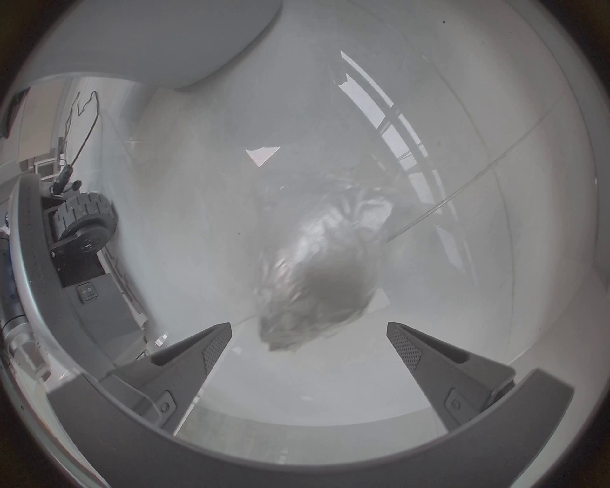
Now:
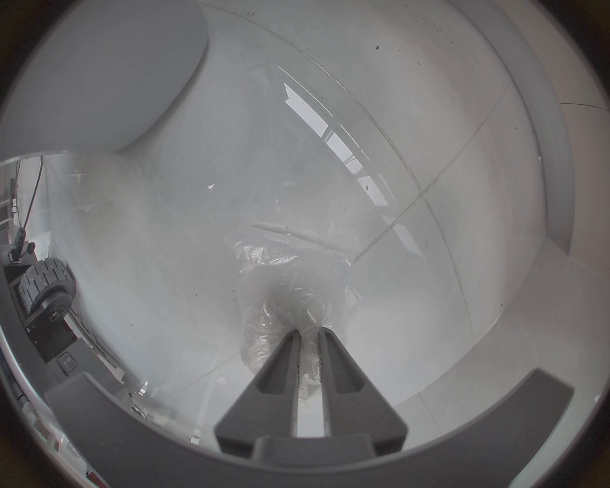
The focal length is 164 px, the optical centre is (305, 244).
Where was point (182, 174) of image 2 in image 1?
[249, 108]
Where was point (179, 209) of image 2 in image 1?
[240, 141]
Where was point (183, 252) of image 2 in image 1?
[235, 185]
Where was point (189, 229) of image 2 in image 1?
[246, 161]
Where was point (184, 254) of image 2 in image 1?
[236, 188]
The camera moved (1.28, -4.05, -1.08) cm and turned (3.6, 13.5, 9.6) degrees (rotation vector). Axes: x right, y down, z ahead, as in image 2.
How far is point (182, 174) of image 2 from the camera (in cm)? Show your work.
Same point in image 1: (249, 108)
Lens distortion: too large to triangulate
Depth ≈ 11.8 cm
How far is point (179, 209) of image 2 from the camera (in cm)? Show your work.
Same point in image 1: (240, 141)
Lens distortion: too large to triangulate
Depth ≈ 12.6 cm
